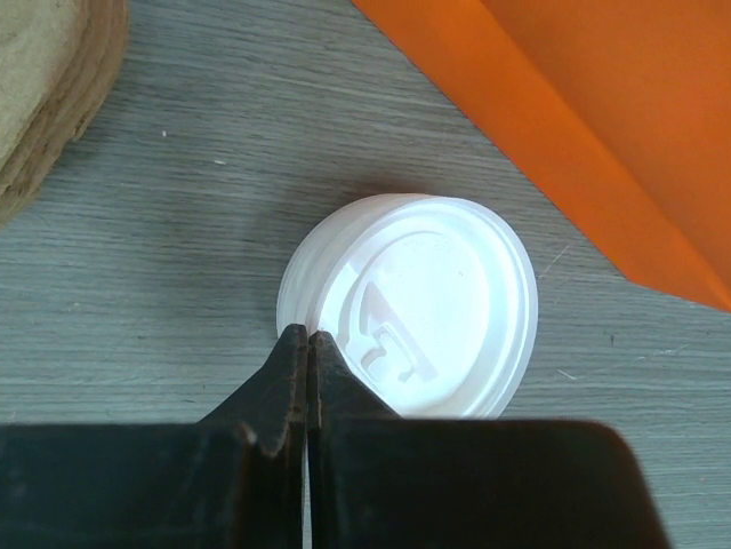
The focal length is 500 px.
[request] What's the front-to-back distance from the surface at (322, 358) to the surface at (327, 214), relative to the camera? Use a full sentence.
[reply] The surface at (327, 214) is more remote from the camera than the surface at (322, 358) by 81 mm.
[request] What's the front-to-back distance from the surface at (640, 97) to the surface at (314, 134), relative to the camera? Use a full sentence.
[reply] The surface at (314, 134) is more remote from the camera than the surface at (640, 97) by 53 mm.
[request] What's the front-to-back distance from the surface at (387, 446) to the surface at (214, 30), relative to the camera? Use a full sentence.
[reply] The surface at (214, 30) is more remote from the camera than the surface at (387, 446) by 137 mm.
[request] For this image, determine the depth of the surface at (69, 348). Use a full sentence.
[reply] The surface at (69, 348) sits 175 mm from the camera.
[request] Based on this photo, what's the distance between the surface at (327, 214) and the surface at (69, 348)? Use a full sentence.
[reply] The segment joining the surface at (327, 214) and the surface at (69, 348) has a length of 111 mm.
[request] how far between the surface at (387, 446) and the surface at (314, 134)
Use a full sentence.
[reply] The distance separating the surface at (387, 446) and the surface at (314, 134) is roughly 170 mm.
[request] Tell me the distance between the surface at (322, 358) and the surface at (214, 30). Use a full sentence.
[reply] Measured in 3D, the distance from the surface at (322, 358) to the surface at (214, 30) is 127 mm.
